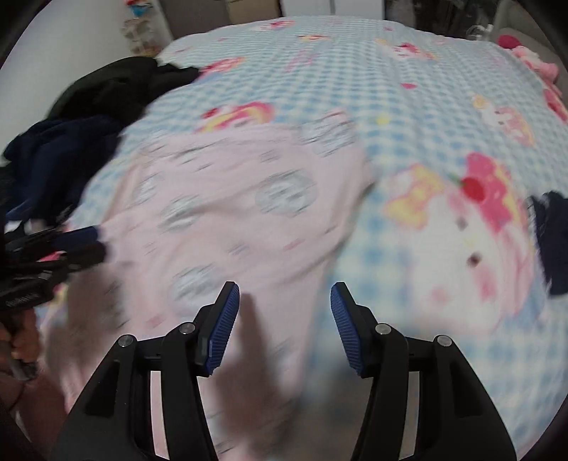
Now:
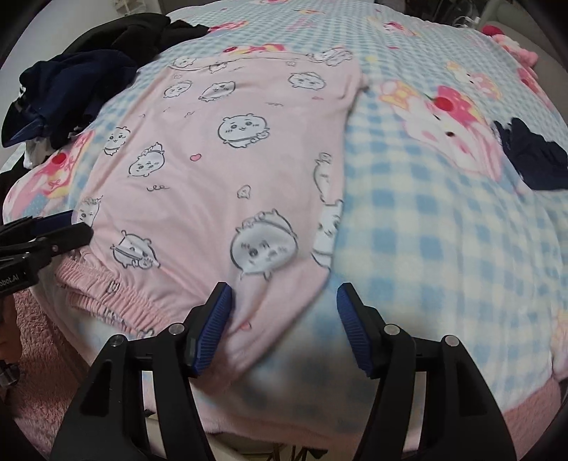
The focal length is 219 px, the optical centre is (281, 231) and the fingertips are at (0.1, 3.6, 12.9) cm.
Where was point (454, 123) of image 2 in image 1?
[483, 232]
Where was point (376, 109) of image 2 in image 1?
[380, 232]
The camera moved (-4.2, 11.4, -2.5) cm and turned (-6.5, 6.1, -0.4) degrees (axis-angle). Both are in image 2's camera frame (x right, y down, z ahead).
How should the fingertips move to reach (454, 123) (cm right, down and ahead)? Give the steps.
Same point in image 1: (483, 232)
Lens distortion: too large to triangulate
Depth by eye ~ 17.5 cm
Right of the camera ~ 20.7 cm
Down from the camera ~ -12.9 cm
From the fingertips = (right, down, depth) - fingertips = (20.7, -12.9, 17.5) - (0.1, 3.6, 12.9) = (20.6, -16.5, 4.6) cm
Between the fingers? no
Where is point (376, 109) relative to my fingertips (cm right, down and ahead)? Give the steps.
Same point in image 1: (380, 232)
Lens distortion: too large to triangulate
Depth by eye ~ 18.1 cm
Right of the camera ~ 9.6 cm
Down from the camera ~ -12.4 cm
From the fingertips = (right, down, depth) - fingertips = (9.6, -12.4, 18.1) - (0.1, 3.6, 12.9) = (9.5, -16.0, 5.2) cm
Between the fingers? no
